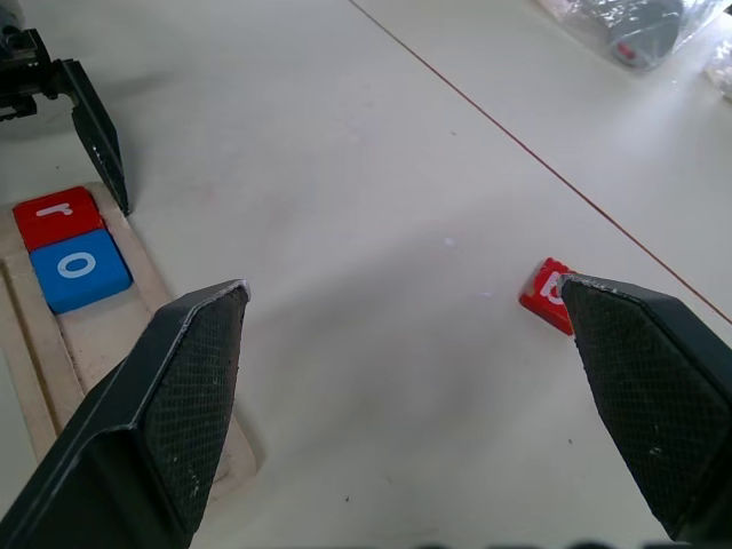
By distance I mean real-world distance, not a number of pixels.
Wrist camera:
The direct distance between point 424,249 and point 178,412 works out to 19.7 centimetres.
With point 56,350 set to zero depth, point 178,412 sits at -11.0 centimetres.
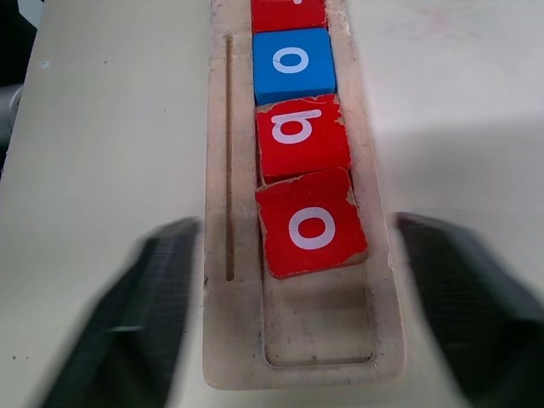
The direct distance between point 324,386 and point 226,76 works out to 12.2 centimetres.
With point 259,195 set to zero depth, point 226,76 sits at 2.7 centimetres.
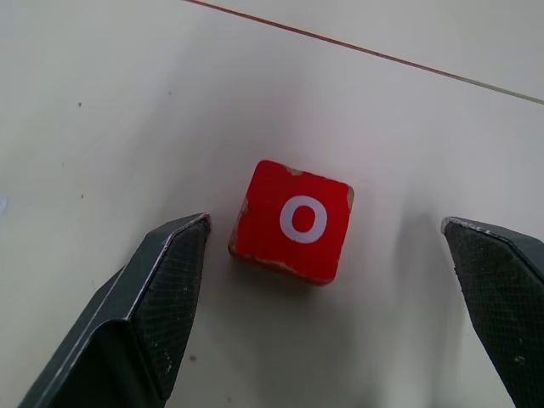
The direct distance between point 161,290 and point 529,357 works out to 7.3 centimetres.
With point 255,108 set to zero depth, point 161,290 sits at -6.5 centimetres.
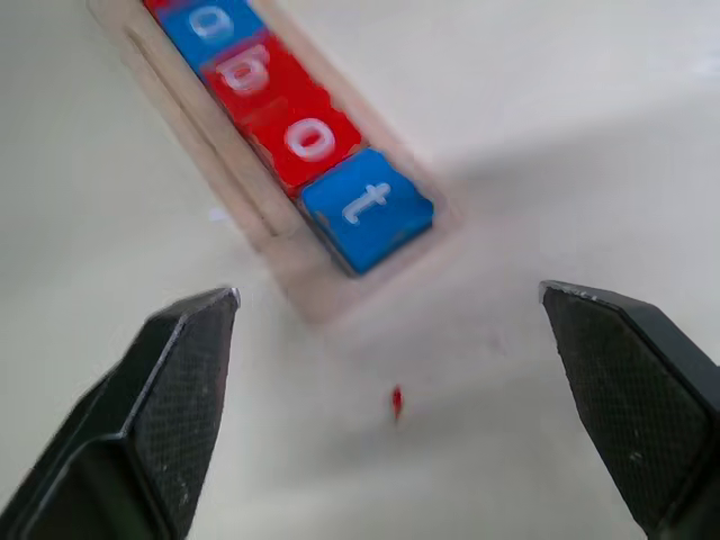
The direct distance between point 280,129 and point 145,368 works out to 11.0 centimetres.
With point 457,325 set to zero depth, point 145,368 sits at -8.3 centimetres.
